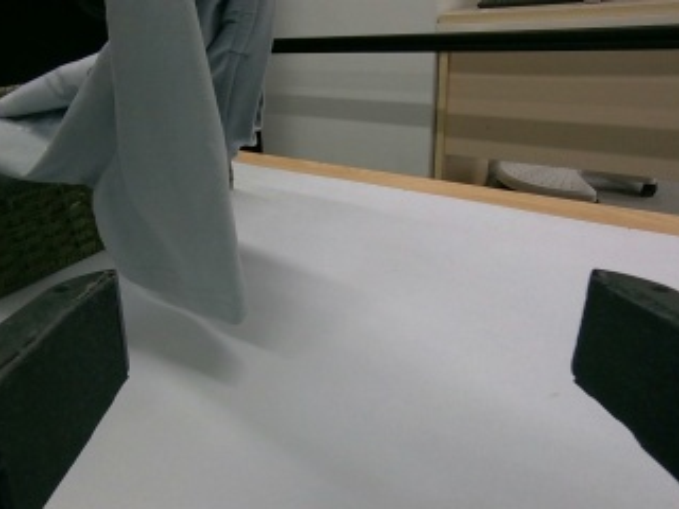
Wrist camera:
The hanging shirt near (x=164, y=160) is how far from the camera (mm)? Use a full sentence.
The hanging shirt near (x=164, y=160) has a depth from the camera of 227 mm.
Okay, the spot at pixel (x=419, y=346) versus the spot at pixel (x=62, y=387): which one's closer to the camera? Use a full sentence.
The spot at pixel (x=419, y=346) and the spot at pixel (x=62, y=387) differ in depth, and the closer of them is the spot at pixel (x=62, y=387).
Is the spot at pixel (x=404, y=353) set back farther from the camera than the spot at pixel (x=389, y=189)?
no
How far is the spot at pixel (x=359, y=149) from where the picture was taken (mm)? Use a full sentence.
Measured from the camera, the spot at pixel (x=359, y=149) is 1610 mm away.
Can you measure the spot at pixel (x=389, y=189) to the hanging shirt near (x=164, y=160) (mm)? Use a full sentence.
The Euclidean distance from the spot at pixel (x=389, y=189) to the hanging shirt near (x=164, y=160) measures 293 mm.
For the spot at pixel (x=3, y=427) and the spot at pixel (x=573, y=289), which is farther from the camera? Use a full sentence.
Between the spot at pixel (x=3, y=427) and the spot at pixel (x=573, y=289), the object deeper in the scene is the spot at pixel (x=573, y=289).
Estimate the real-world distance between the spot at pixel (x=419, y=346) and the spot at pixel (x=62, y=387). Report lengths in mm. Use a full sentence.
The spot at pixel (x=419, y=346) and the spot at pixel (x=62, y=387) are 217 mm apart.
